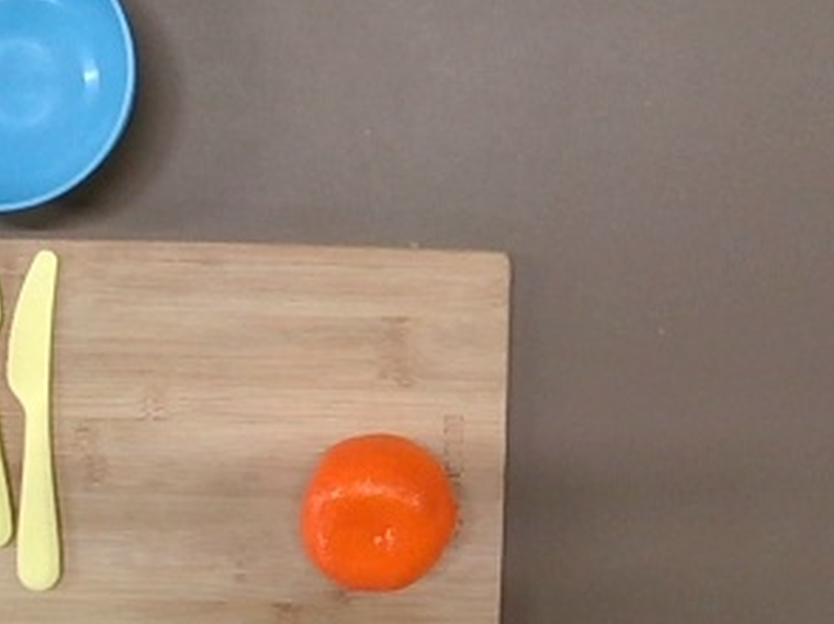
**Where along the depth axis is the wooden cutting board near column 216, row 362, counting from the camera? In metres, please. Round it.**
The depth is 0.56 m.

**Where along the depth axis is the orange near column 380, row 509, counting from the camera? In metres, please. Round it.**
The depth is 0.50 m.

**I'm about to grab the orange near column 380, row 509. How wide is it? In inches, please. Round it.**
My estimate is 3 in.

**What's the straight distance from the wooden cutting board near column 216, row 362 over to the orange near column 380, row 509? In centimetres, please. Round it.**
It's about 12 cm.

